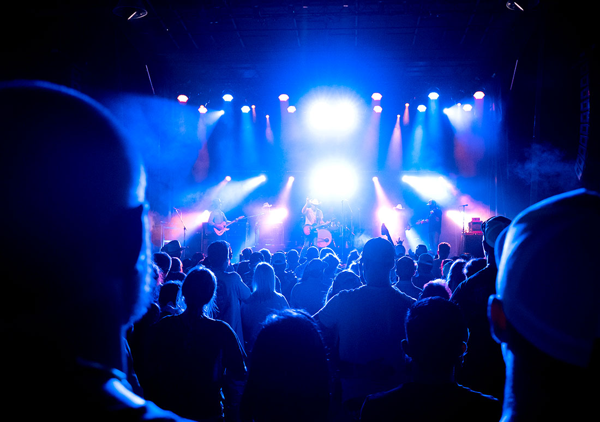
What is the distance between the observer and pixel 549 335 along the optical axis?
0.72m

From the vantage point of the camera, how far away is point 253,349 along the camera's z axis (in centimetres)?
185

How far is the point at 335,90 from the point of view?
14617 mm

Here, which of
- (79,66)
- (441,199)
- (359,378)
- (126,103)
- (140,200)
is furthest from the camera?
(441,199)

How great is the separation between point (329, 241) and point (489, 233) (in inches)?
529

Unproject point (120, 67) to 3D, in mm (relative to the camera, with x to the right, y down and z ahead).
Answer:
(-4814, -3839, 10641)

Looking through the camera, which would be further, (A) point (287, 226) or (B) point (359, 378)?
(A) point (287, 226)

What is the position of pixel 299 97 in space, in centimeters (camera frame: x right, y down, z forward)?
(-3, -425, 1484)

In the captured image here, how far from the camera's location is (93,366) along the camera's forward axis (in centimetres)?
54

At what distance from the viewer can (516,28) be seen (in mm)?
10172

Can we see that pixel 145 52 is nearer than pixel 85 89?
No

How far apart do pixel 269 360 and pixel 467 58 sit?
1291 centimetres

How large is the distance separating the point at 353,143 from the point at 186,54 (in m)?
8.28

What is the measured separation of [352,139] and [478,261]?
14.5 m

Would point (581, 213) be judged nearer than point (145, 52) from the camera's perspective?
Yes

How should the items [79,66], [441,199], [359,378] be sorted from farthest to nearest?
[441,199], [79,66], [359,378]

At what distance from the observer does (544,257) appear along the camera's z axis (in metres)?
0.73

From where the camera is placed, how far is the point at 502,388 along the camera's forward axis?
275 cm

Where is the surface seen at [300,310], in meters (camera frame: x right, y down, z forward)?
(0.00, 0.52, 2.07)

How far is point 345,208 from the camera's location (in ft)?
58.5

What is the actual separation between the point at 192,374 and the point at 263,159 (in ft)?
50.8

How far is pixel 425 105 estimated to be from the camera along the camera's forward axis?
1470 centimetres

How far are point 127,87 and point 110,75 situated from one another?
80 centimetres
